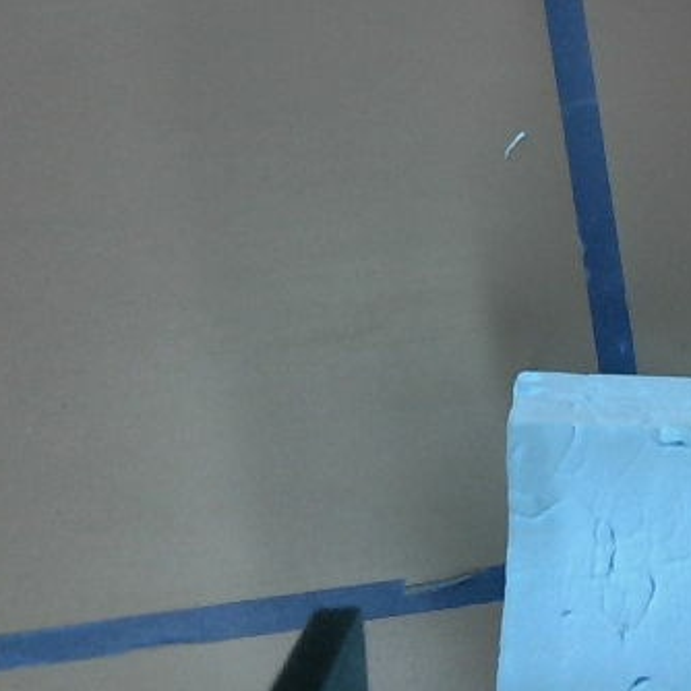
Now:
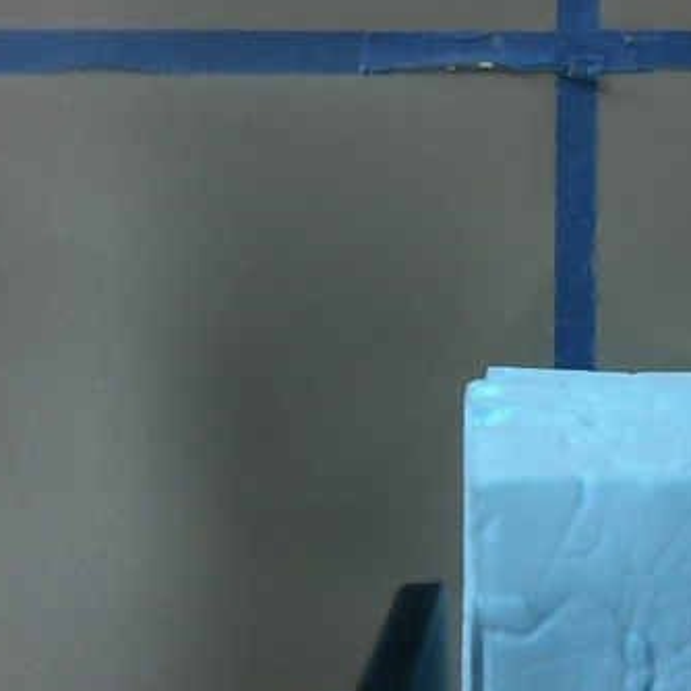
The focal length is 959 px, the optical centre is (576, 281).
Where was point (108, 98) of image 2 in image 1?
out of view
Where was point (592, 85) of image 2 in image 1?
out of view
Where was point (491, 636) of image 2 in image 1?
moved
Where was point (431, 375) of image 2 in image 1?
out of view
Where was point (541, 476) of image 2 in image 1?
moved
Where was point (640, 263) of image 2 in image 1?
out of view
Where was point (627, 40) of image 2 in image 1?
out of view
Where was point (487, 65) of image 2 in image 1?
out of view
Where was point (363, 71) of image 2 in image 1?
out of view
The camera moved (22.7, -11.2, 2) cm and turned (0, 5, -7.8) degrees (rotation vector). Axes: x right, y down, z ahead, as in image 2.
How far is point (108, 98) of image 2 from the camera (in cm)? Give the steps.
Same point in image 1: out of view, so can't triangulate
Estimated depth ≈ 22.2 cm
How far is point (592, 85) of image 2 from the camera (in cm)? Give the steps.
Same point in image 1: out of view, so can't triangulate
Estimated depth ≈ 22.9 cm
